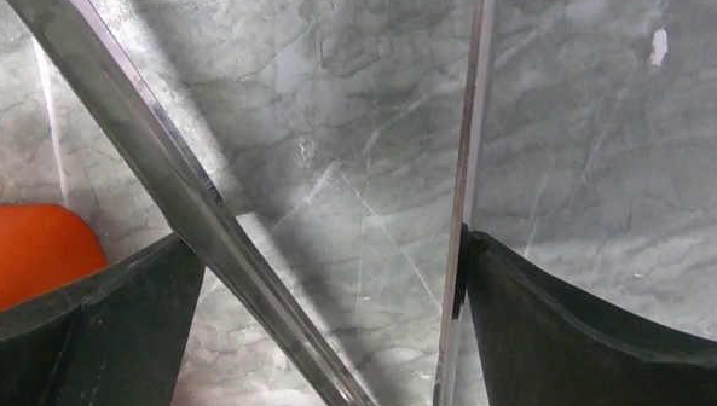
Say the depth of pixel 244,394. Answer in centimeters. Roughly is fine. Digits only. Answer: 21
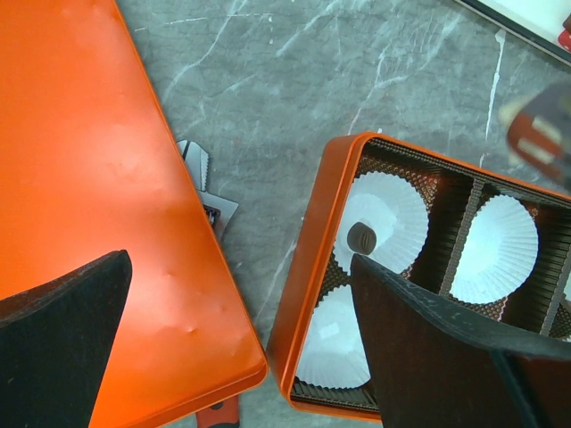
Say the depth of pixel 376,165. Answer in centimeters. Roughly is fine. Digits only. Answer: 30
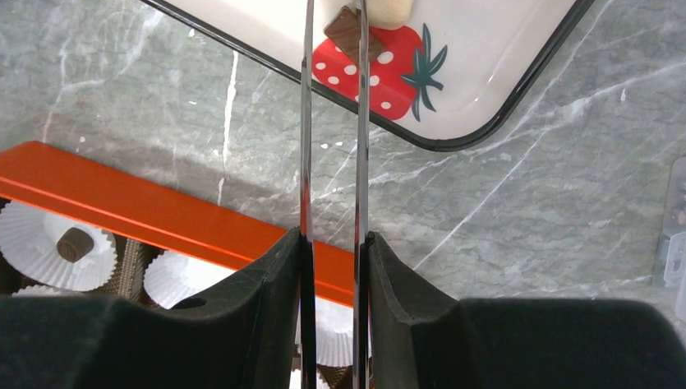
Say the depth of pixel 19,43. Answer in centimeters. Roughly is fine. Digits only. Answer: 23
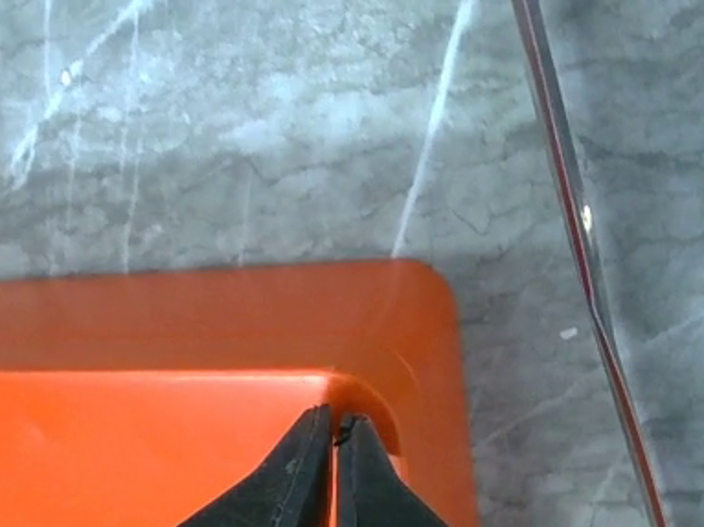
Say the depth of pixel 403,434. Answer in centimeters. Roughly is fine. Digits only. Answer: 15
